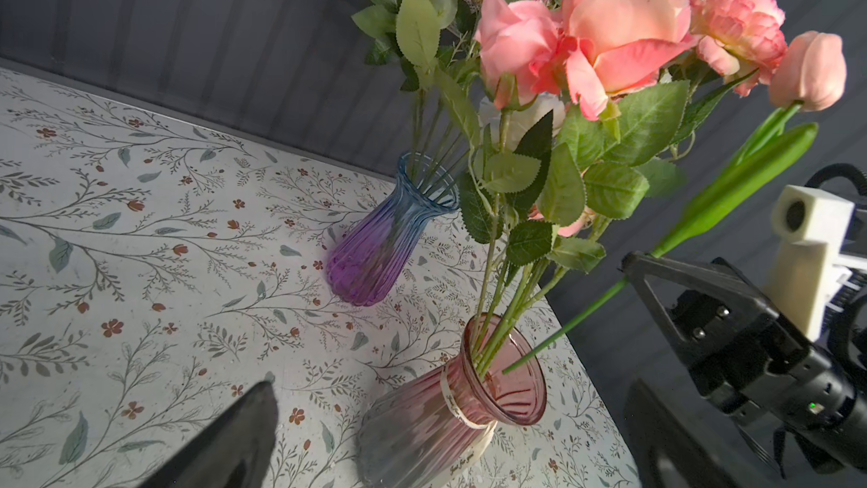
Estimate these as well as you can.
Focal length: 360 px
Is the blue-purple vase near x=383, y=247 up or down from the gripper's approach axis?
down

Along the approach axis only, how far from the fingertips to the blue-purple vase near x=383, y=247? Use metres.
about 0.346 metres

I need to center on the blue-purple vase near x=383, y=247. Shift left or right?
left

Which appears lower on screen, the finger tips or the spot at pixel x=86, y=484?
the spot at pixel x=86, y=484

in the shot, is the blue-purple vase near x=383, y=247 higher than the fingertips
yes

